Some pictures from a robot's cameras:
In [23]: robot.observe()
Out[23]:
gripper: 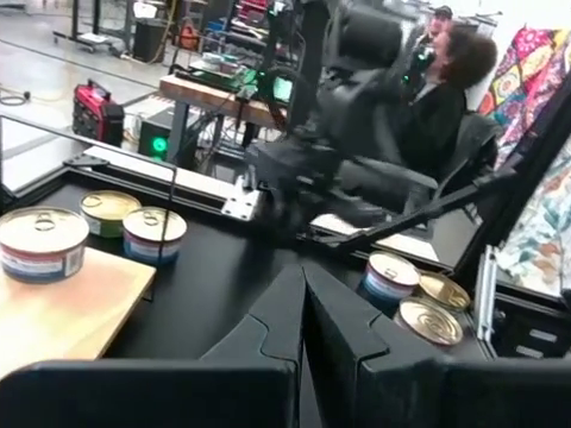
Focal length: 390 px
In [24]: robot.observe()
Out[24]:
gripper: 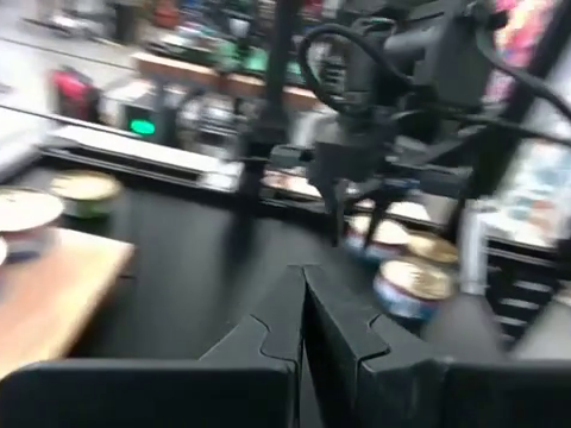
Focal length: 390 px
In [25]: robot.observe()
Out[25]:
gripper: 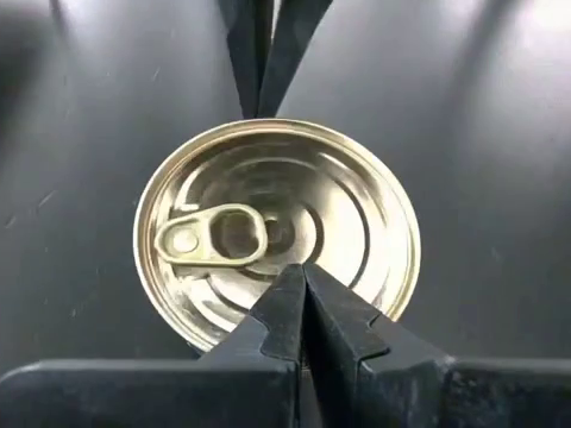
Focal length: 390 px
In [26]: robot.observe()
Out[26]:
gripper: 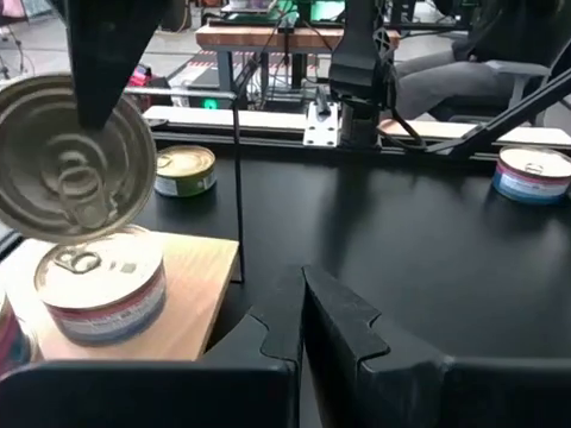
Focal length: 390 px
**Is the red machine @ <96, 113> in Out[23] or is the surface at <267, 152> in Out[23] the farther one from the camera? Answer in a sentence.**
It would be the red machine @ <96, 113> in Out[23].

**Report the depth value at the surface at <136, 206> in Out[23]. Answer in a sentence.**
That's 59.0 centimeters.

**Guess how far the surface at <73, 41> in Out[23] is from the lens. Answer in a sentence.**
I'd say 505.0 centimeters.

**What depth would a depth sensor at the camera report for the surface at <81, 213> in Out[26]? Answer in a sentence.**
I'd estimate 22.4 centimeters.

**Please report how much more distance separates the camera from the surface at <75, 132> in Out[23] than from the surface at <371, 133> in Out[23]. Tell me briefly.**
245.2 centimeters more distance.

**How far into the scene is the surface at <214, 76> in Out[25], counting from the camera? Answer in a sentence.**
That's 20.2 centimeters.

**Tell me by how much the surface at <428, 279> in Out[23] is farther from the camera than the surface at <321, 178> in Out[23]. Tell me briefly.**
22.6 centimeters behind.

